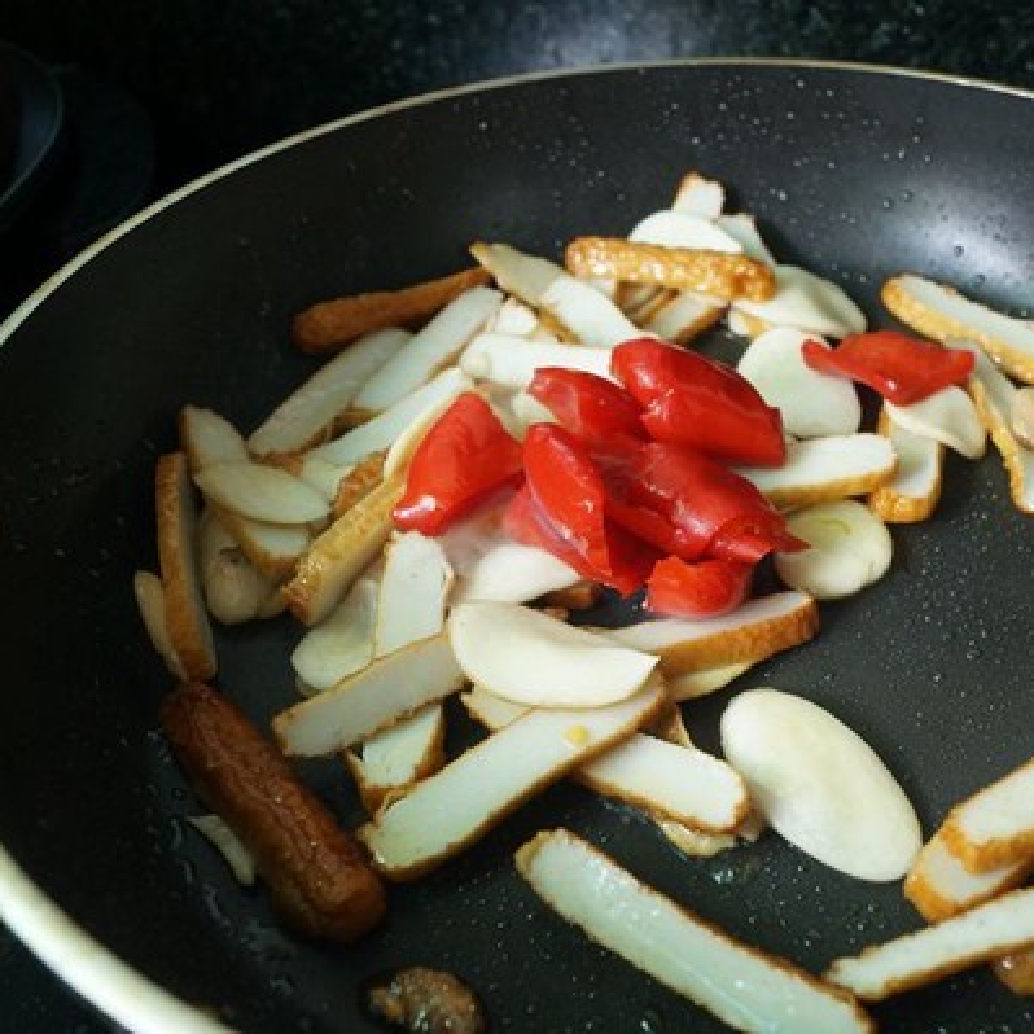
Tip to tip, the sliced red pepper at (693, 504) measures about 3.4 centimeters.
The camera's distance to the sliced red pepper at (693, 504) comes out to 30.0 centimeters.
